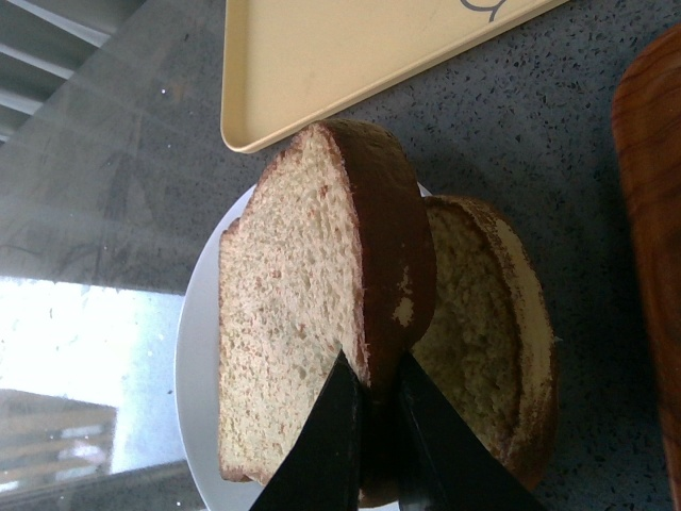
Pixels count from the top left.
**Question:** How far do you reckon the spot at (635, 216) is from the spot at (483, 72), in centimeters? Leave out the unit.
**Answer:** 10.1

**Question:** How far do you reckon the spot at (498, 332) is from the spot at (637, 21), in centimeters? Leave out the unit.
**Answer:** 14.0

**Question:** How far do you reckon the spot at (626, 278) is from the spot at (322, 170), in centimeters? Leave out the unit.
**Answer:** 11.8

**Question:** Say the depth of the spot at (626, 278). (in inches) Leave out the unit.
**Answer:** 5.9

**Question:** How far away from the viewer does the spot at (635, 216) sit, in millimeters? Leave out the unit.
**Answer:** 139

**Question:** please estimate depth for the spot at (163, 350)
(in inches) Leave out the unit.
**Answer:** 13.3

